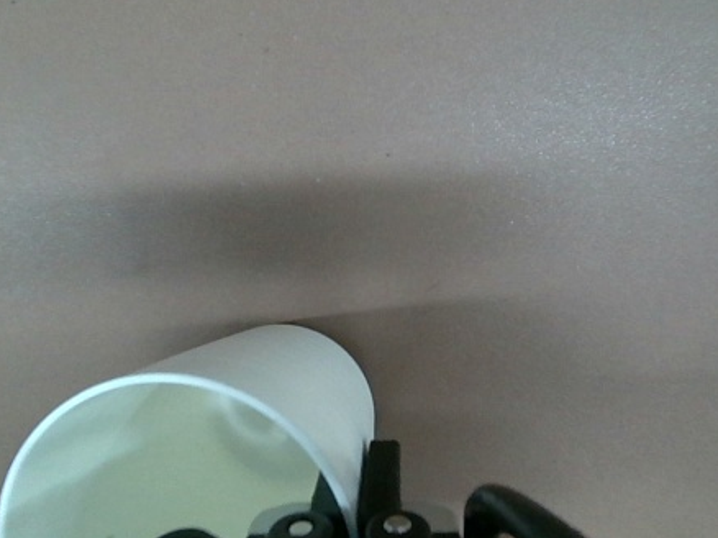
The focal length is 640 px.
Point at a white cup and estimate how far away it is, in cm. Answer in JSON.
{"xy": [227, 432], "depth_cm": 21.2}
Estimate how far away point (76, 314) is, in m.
0.210
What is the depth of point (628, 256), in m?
0.194
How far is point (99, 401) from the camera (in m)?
0.150
